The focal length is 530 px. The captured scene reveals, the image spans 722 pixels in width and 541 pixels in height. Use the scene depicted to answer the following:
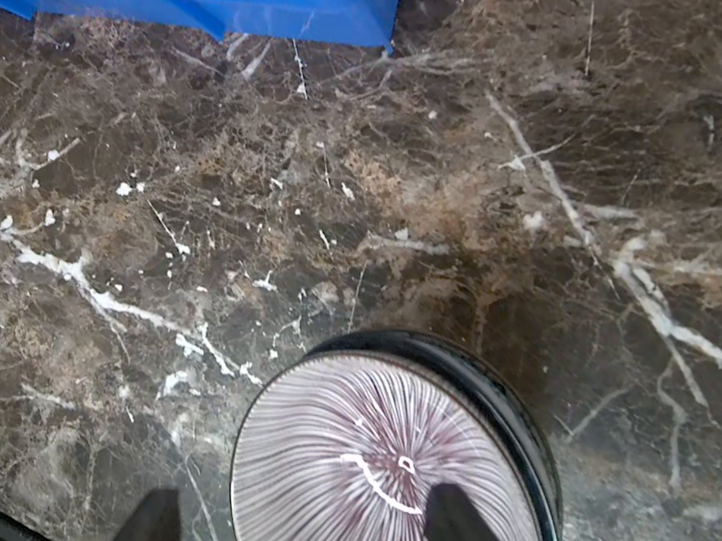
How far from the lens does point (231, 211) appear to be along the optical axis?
300 mm

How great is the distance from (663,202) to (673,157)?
0.019 m

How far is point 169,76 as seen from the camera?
30.7 centimetres

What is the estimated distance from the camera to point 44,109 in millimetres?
333

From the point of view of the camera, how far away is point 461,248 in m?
0.268

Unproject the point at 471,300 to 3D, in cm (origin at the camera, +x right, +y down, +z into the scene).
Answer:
(5.2, 1.2, 26.9)

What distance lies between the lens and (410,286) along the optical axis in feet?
0.905

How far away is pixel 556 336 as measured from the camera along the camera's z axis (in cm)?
26.0

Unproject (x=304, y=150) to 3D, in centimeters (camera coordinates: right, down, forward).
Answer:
(-3.2, -6.2, 28.6)

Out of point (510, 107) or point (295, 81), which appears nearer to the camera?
point (510, 107)

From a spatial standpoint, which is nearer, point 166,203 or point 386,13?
point 386,13

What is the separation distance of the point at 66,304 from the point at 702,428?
13.67 inches

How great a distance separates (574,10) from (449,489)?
0.749ft

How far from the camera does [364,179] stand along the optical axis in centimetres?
27.9

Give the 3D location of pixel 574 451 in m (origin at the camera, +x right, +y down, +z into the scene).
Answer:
(0.093, 0.074, 0.261)

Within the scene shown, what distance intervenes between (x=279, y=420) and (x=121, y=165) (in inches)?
7.58

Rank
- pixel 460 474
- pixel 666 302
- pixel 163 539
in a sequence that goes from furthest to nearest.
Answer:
pixel 666 302, pixel 460 474, pixel 163 539

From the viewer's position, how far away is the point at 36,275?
0.341 metres

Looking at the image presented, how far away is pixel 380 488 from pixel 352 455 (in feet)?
0.056

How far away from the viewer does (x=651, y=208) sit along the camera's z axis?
24.7cm

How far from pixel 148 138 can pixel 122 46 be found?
2.41 inches

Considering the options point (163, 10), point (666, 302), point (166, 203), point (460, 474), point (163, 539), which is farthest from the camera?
point (166, 203)

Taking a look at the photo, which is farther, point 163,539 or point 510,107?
point 510,107
